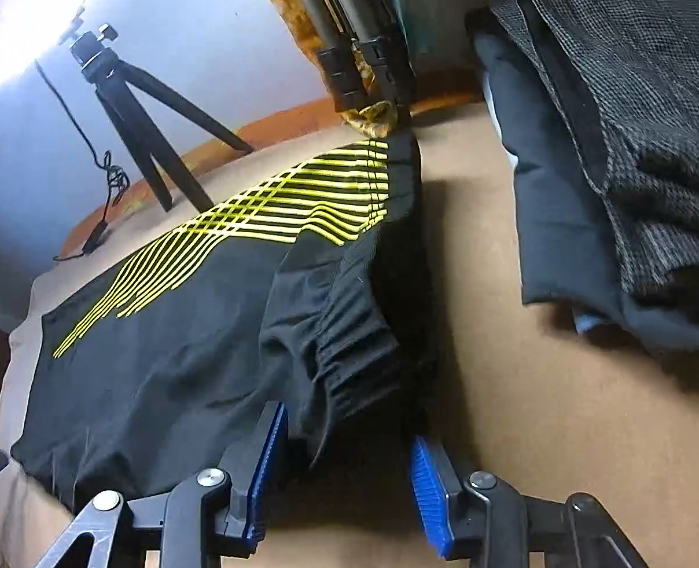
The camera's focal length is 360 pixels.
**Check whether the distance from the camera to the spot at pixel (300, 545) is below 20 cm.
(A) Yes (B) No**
(A)

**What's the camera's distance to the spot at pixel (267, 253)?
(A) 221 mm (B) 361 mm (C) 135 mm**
(A)

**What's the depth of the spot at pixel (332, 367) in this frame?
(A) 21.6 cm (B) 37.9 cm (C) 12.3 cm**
(C)

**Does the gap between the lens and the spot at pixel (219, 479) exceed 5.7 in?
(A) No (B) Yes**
(A)

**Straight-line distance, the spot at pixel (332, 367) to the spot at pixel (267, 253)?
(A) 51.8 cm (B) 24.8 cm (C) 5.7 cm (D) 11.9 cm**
(D)

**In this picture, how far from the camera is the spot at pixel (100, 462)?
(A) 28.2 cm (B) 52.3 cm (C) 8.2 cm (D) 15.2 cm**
(D)

